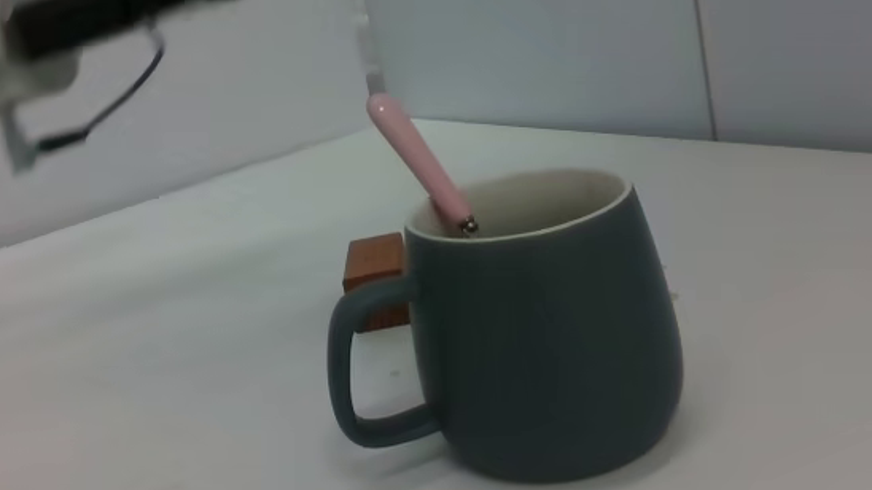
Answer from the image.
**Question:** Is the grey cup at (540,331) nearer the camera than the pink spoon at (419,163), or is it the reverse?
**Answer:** the grey cup

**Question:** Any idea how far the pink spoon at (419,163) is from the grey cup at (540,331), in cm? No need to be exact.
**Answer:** about 9 cm

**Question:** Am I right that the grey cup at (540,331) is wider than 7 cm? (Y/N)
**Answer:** Y

